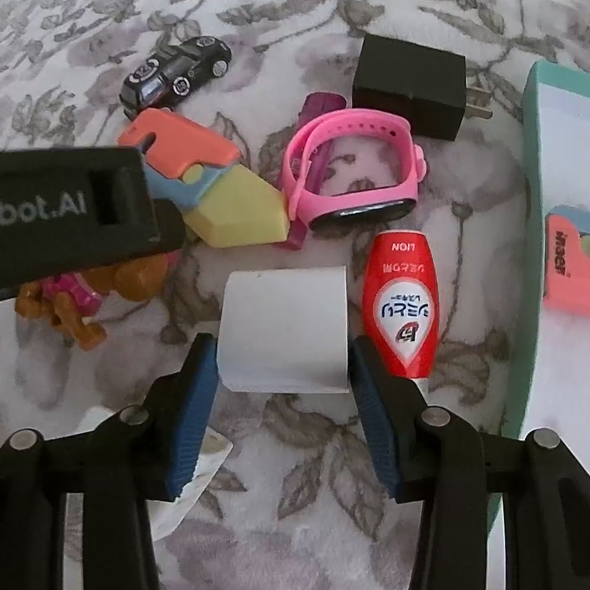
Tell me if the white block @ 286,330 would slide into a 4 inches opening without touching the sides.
yes

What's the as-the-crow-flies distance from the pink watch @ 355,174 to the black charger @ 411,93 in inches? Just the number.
2

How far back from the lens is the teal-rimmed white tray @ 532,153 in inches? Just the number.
5

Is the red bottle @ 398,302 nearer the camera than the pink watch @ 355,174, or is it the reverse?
red bottle

